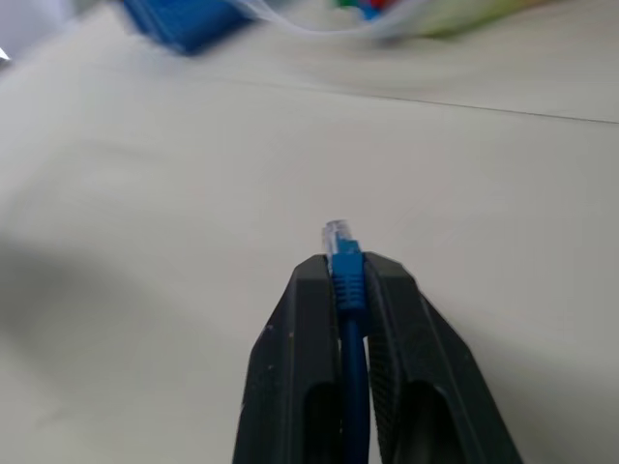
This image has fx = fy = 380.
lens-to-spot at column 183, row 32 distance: 356 millimetres
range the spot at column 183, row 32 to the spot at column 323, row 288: 365 millimetres
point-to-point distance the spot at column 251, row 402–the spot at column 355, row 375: 22 millimetres
